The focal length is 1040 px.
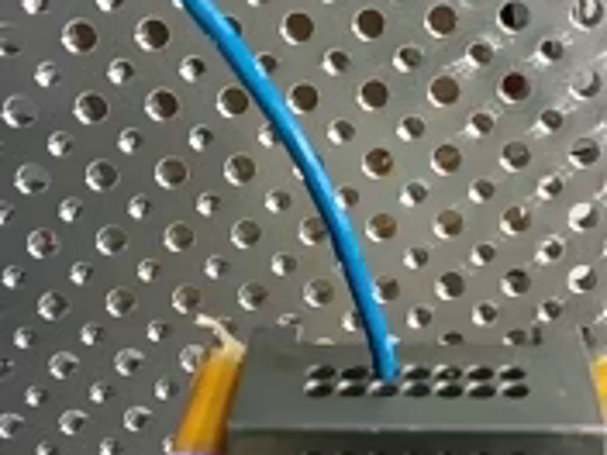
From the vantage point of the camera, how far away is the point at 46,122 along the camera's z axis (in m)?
0.30

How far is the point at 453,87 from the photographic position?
0.973 feet

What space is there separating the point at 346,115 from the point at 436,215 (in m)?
0.04

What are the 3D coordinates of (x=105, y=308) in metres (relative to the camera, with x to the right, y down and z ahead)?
(-0.060, 0.025, 0.324)

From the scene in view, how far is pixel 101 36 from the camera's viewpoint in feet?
0.97

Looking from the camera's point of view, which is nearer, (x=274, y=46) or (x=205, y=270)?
(x=274, y=46)

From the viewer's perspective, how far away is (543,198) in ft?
0.99

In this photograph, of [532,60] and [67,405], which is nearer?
[532,60]

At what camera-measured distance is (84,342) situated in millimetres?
328

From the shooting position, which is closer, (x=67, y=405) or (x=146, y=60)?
(x=146, y=60)

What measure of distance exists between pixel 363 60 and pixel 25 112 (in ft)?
0.32

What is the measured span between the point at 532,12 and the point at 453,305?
91 mm

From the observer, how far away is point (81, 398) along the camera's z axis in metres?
0.34

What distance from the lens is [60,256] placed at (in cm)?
31.9

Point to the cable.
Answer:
(239, 70)

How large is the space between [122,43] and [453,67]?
0.09 meters

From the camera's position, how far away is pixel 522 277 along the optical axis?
1.029ft

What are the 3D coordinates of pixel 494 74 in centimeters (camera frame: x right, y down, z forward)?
(5.4, -4.3, 29.0)
